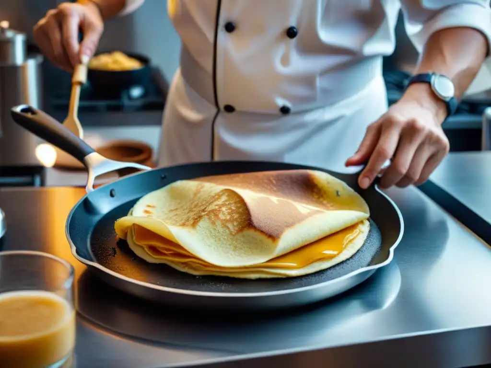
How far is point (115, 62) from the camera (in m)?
2.473
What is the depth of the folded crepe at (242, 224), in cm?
88.4
